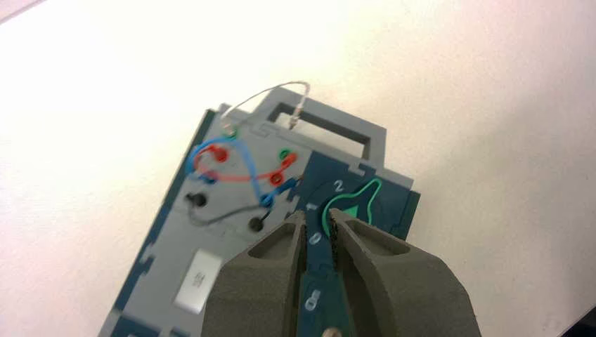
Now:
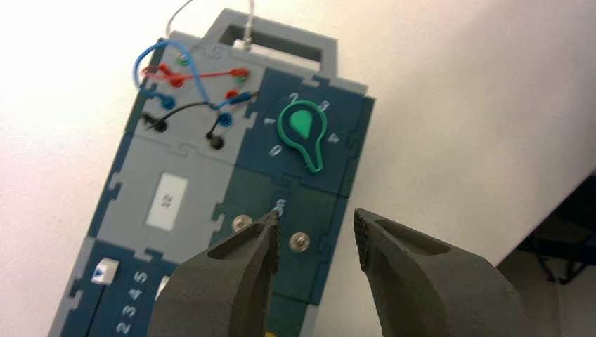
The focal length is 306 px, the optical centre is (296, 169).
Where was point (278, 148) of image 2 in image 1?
[318, 236]
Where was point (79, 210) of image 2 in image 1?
[100, 263]
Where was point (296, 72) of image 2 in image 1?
[342, 158]
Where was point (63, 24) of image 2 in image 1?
[108, 71]
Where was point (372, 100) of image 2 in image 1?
[418, 194]
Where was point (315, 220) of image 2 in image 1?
[349, 317]
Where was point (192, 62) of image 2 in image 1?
[239, 137]
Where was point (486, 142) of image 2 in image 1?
[522, 233]
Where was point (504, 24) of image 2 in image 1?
[547, 113]
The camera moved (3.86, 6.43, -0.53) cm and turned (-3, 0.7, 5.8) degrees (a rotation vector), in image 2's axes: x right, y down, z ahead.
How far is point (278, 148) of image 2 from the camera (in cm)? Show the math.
Same point in image 1: (318, 236)
Lens distortion: small
Without the rotation = (318, 236) rotated by (3, -0.7, -5.8) degrees = (320, 217)
Shift in y = 217 - 148 = 69 px
Pixels from centre = 217 - 169 = 48 px
Depth = (focal length * move down - pixels from centre * move ahead) / shift = (306 * 6.43 - 48 * (-0.53)) / 69 = (1967.58 - (-25.44)) / 69 = 1993.02 / 69 = 28.9 cm
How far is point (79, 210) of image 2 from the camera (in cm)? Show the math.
Same point in image 1: (100, 263)
Lens distortion: small
Without the rotation = (100, 263) rotated by (3, -0.7, -5.8) degrees = (108, 266)
Shift in y = 266 - 210 = 56 px
Pixels from centre = 266 - 169 = 97 px
Depth = (focal length * move down - pixels from centre * move ahead) / shift = (306 * 6.43 - 97 * (-0.53)) / 56 = (1967.58 - (-51.41)) / 56 = 2018.99 / 56 = 36.1 cm
